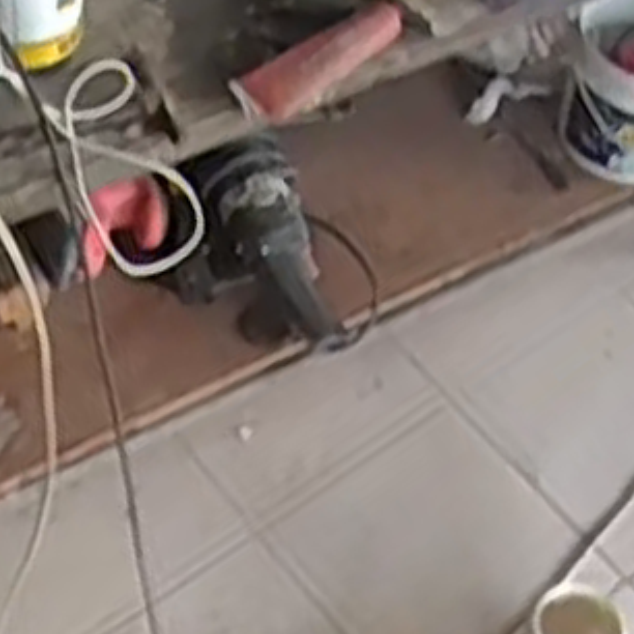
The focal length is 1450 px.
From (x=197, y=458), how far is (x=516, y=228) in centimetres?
54.7

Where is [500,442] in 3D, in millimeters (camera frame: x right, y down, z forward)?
(235, 160, 1857)

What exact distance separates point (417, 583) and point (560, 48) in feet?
2.83

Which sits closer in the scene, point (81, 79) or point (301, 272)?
point (81, 79)

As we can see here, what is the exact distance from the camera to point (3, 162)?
47.31 inches

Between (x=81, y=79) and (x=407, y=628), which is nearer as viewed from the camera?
(x=81, y=79)

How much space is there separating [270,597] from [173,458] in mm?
196

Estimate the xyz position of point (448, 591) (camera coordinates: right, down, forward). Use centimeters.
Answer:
(15.4, 31.8, 170.1)

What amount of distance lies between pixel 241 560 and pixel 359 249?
41.2 centimetres

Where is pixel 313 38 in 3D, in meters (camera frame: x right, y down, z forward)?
(-0.003, -0.255, 1.314)

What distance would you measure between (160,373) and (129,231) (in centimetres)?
17.6

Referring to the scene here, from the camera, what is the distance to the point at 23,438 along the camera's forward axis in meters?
1.61

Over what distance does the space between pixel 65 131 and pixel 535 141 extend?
0.97 meters

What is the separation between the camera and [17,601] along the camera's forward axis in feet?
5.34

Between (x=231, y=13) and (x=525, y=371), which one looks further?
(x=525, y=371)

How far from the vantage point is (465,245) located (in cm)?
192.3

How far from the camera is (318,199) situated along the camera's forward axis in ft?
6.17

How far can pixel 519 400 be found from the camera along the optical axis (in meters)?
1.90

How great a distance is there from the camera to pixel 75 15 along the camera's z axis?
1.25 meters

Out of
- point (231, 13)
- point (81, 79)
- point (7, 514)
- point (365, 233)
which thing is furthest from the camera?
point (365, 233)

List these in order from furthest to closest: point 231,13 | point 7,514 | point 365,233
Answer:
point 365,233, point 7,514, point 231,13

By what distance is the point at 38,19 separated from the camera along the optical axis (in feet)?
4.00

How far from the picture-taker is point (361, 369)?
75.15 inches
